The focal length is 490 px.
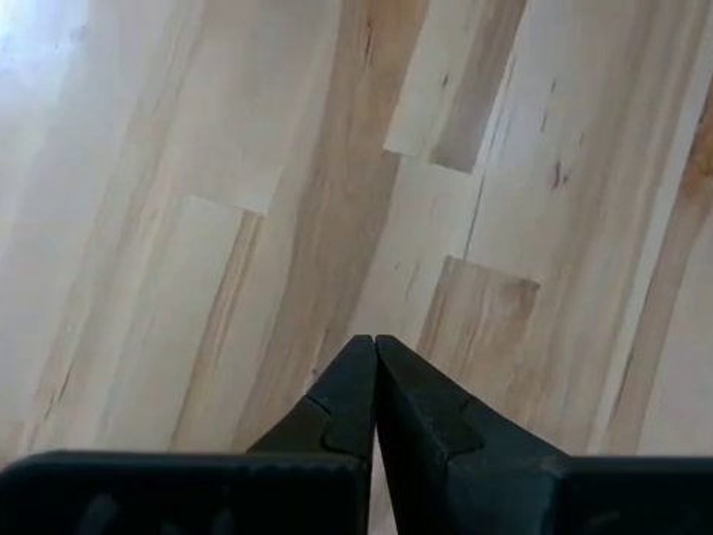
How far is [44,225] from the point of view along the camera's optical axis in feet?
0.825

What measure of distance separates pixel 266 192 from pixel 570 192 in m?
0.144

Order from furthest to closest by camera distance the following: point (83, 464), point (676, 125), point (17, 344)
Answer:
1. point (17, 344)
2. point (676, 125)
3. point (83, 464)

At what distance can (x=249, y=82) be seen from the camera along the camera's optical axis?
248 mm

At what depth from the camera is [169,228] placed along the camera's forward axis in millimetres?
245

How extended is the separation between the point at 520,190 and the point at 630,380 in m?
0.097

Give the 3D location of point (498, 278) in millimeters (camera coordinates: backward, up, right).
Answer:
(-227, -5, 65)

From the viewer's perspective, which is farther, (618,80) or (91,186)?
(91,186)

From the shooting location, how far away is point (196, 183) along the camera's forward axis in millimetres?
246

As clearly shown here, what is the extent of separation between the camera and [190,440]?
23.3cm

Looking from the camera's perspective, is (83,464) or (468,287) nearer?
(83,464)

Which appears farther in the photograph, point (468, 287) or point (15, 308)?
point (15, 308)

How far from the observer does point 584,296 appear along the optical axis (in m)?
0.223

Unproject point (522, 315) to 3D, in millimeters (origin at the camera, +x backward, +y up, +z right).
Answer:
(-225, -22, 75)

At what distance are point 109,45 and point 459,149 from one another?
195 mm

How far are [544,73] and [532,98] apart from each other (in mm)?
14

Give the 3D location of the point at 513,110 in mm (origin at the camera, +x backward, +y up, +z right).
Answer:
(-234, 74, 74)

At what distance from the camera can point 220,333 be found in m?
0.237

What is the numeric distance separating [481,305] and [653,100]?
0.401 feet

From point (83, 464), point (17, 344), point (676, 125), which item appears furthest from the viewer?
point (17, 344)

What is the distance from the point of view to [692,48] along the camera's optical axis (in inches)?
9.00

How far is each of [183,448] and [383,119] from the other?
0.617ft

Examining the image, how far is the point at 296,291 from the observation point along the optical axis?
235mm
